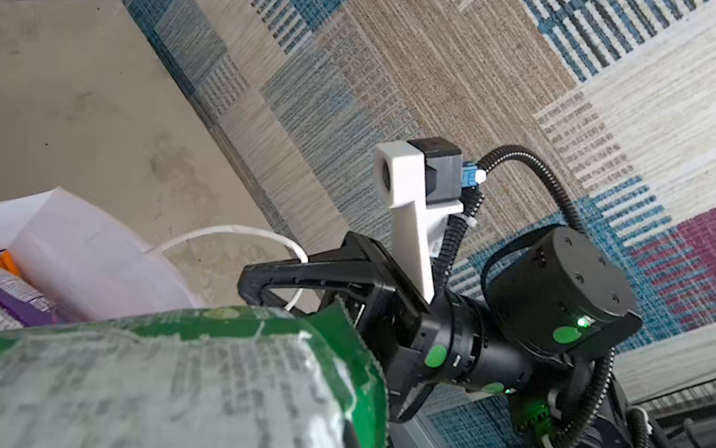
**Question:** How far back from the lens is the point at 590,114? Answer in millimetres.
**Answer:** 615mm

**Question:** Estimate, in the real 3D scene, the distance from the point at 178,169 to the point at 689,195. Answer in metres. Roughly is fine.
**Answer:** 0.69m

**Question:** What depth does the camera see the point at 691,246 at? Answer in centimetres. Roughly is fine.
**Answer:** 63cm

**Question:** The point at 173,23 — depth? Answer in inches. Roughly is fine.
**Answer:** 32in

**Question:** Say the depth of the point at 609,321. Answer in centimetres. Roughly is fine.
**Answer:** 29cm

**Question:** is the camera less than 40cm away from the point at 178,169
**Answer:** No

